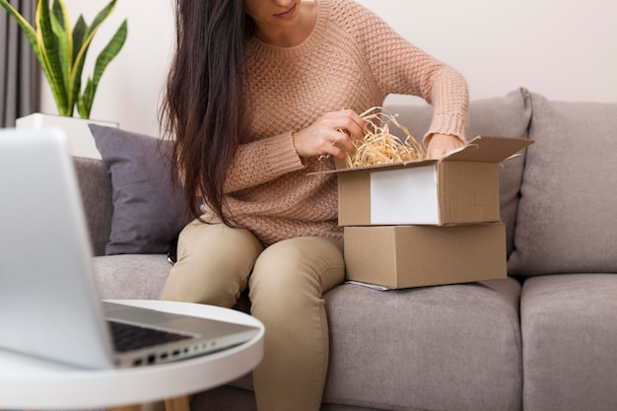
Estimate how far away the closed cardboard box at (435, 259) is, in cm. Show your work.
Edge pixels: (344, 258), (506, 253)
Actual span ≈ 29.7 cm
Apparent span = √((506 - 344)² + (258 - 253)²) = 162 px
Focal length ≈ 630 px
Distance from the camera = focal length × actual span / apparent span = 630 × 29.7 / 162 = 115.5 cm
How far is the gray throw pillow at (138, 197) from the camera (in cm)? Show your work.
Edge pixels: (132, 132), (149, 254)
Actual span ≈ 33.7 cm
Apparent span = √((149 - 132)² + (254 - 132)²) = 123 px
Distance from the camera = focal length × actual span / apparent span = 630 × 33.7 / 123 = 172.6 cm
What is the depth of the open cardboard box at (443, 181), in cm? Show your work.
Edge pixels: (330, 170), (517, 155)
Actual span ≈ 33.5 cm
Apparent span = √((517 - 330)² + (170 - 155)²) = 188 px
Distance from the camera = focal length × actual span / apparent span = 630 × 33.5 / 188 = 112.3 cm
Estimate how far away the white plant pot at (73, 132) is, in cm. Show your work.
Edge pixels: (26, 115), (118, 127)
Actual span ≈ 32.5 cm
Apparent span = √((118 - 26)² + (127 - 115)²) = 93 px
Distance from the camera = focal length × actual span / apparent span = 630 × 32.5 / 93 = 220.2 cm
